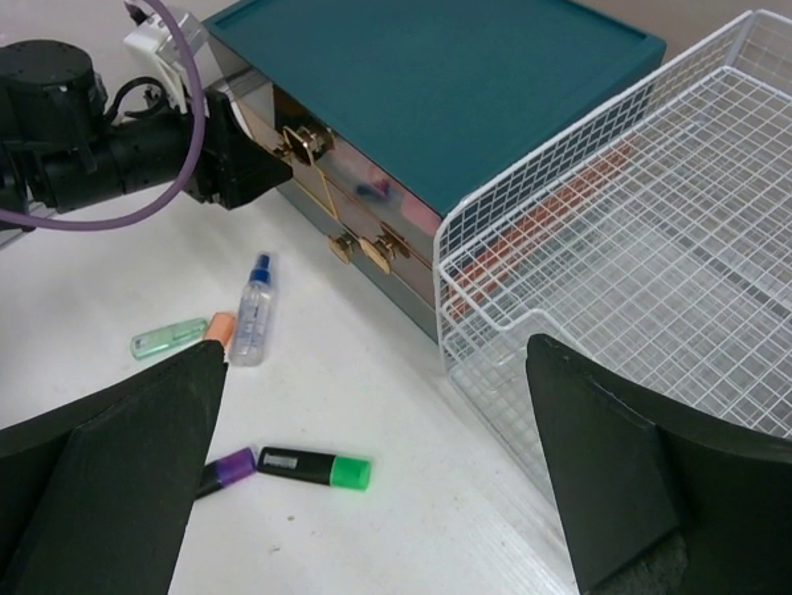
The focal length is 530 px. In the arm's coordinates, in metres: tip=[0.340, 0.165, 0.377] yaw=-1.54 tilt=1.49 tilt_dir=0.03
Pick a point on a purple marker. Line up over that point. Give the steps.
Purple marker: pixel (224, 472)
Spot straight below the gripper: (428, 545)
Error right in the image ≈ -0.182 m
Error up in the image ≈ 0.063 m
Image right, in the arm's axes = (cos(yaw), sin(yaw)) = (cos(-1.54), sin(-1.54)) = (0.031, -1.000)
Image up, in the arm's axes = (-sin(yaw), cos(yaw)) = (1.000, 0.031)
Move = error right · image right + error up · image up = -0.182 · (0.031, -1.000) + 0.063 · (1.000, 0.031) = (0.057, 0.184) m
Goal = tip + move = (0.340, 0.165) + (0.057, 0.184) = (0.397, 0.349) m
Length of the move = √(0.057² + 0.184²) = 0.193 m
Lined up before moving (within 0.02 m)? 0.193 ≥ 0.02, so no
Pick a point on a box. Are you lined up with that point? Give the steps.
Box: pixel (404, 78)
Spot straight below the gripper: (428, 545)
Error right in the image ≈ 0.007 m, after correcting for the viewing angle (in raw pixels, the point is left of the landing spot)
Error up in the image ≈ 0.287 m
Image right, in the arm's axes = (cos(yaw), sin(yaw)) = (cos(-1.54), sin(-1.54)) = (0.031, -1.000)
Image up, in the arm's axes = (-sin(yaw), cos(yaw)) = (1.000, 0.031)
Move = error right · image right + error up · image up = 0.007 · (0.031, -1.000) + 0.287 · (1.000, 0.031) = (0.287, 0.002) m
Goal = tip + move = (0.340, 0.165) + (0.287, 0.002) = (0.627, 0.167) m
Length of the move = √(0.287² + 0.002²) = 0.287 m
Lined up (within 0.02 m)? 0.287 ≥ 0.02, so no
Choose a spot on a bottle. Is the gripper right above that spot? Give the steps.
Bottle: pixel (253, 313)
Spot straight below the gripper: (428, 545)
Error right in the image ≈ -0.177 m
Error up in the image ≈ 0.229 m
Image right, in the arm's axes = (cos(yaw), sin(yaw)) = (cos(-1.54), sin(-1.54)) = (0.031, -1.000)
Image up, in the arm's axes = (-sin(yaw), cos(yaw)) = (1.000, 0.031)
Move = error right · image right + error up · image up = -0.177 · (0.031, -1.000) + 0.229 · (1.000, 0.031) = (0.224, 0.184) m
Goal = tip + move = (0.340, 0.165) + (0.224, 0.184) = (0.564, 0.349) m
Length of the move = √(0.224² + 0.184²) = 0.290 m
Lined up (within 0.02 m)? 0.290 ≥ 0.02, so no
